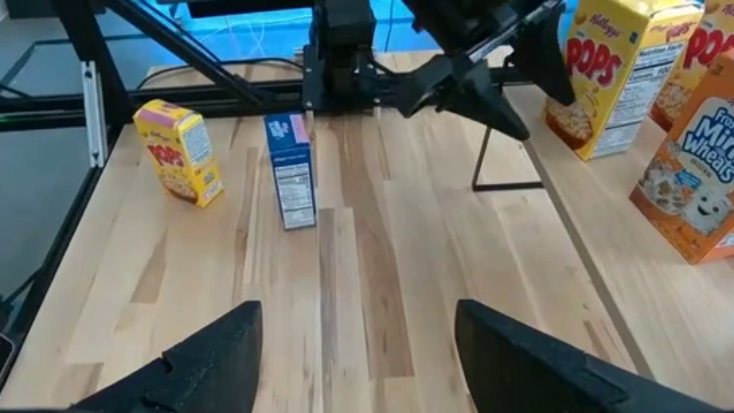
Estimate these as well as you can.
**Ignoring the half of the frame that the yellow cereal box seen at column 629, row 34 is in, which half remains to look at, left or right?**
Left.

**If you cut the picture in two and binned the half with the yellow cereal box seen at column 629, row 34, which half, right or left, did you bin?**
Right.

